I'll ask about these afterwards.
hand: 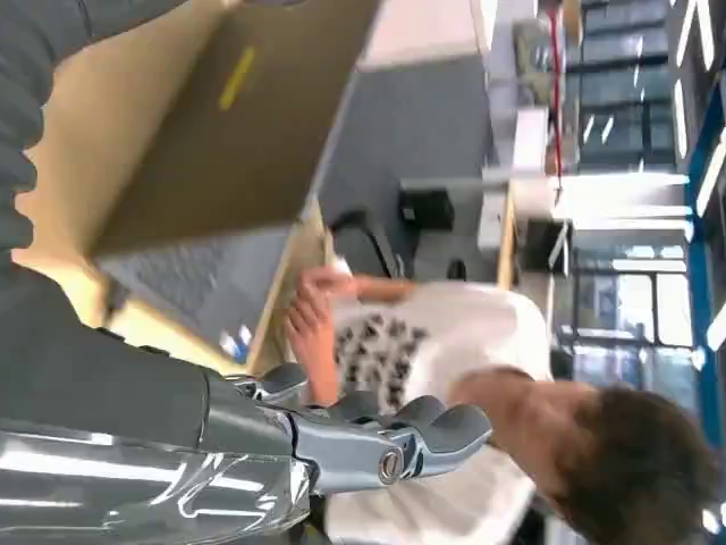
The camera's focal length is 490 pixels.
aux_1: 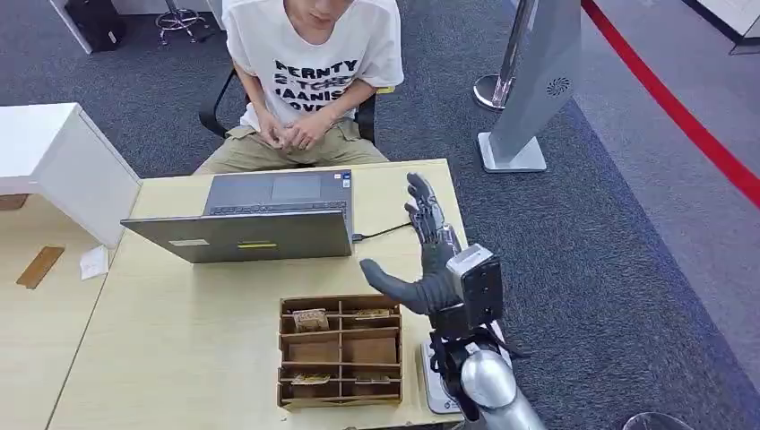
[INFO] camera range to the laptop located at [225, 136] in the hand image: 0.387 m
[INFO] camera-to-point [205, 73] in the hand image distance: 0.501 m
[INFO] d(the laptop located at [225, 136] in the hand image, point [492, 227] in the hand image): 2.660 m
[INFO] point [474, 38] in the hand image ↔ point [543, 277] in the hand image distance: 2.446 m
